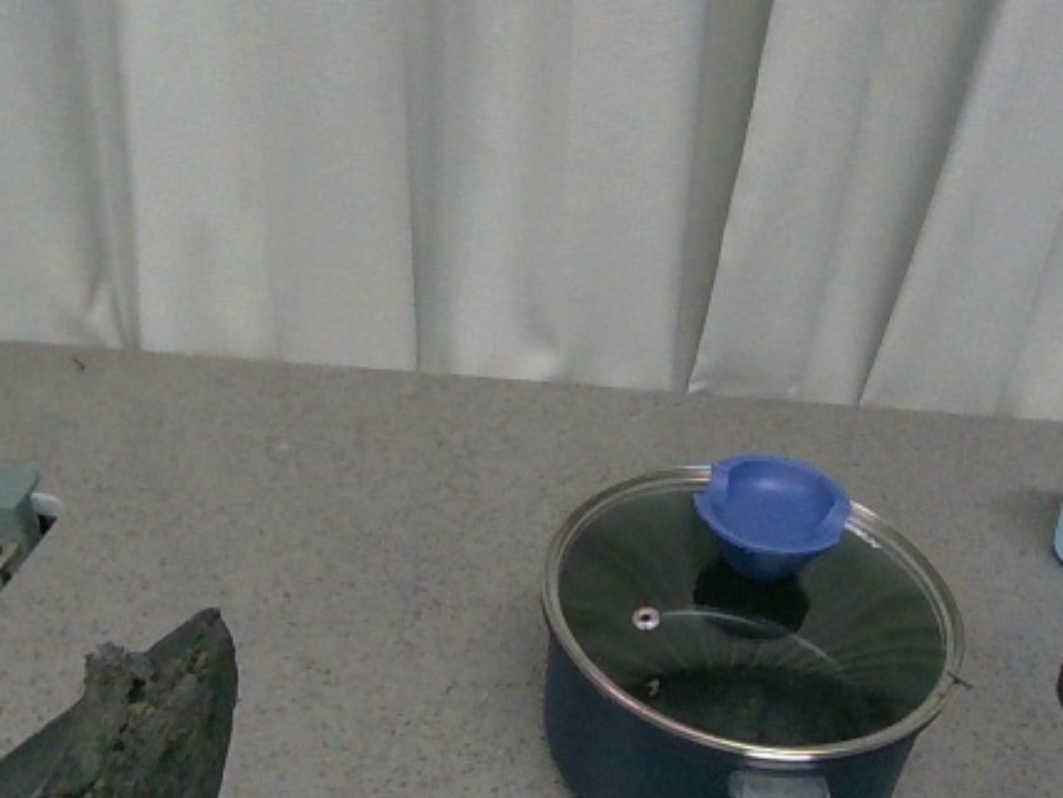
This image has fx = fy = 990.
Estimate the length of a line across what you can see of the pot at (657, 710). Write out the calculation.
Physical size ≈ 13.7 cm
Opposite edges: (549, 735), (899, 768)
Size in pixels = sqrt((899 - 549)^2 + (768 - 735)^2) = 352 px
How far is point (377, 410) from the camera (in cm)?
67.4
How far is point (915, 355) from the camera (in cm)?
69.2
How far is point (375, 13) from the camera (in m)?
0.584
